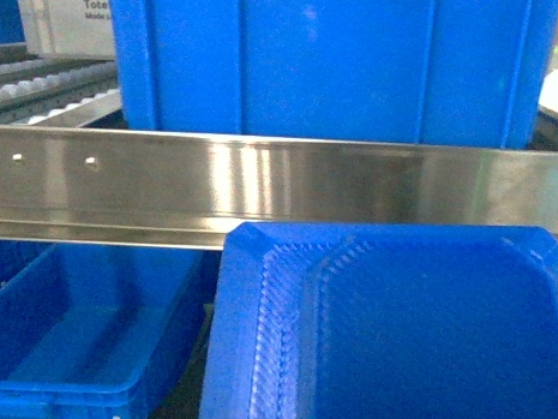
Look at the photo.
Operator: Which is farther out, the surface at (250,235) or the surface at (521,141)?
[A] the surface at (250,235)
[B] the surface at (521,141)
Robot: B
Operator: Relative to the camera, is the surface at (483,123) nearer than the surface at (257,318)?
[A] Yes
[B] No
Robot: B
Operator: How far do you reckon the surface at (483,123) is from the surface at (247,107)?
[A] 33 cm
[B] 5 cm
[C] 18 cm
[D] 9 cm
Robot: C
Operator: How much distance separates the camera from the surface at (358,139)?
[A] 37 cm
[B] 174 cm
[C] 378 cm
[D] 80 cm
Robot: A
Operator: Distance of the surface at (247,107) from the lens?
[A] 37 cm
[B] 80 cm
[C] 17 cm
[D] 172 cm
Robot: A
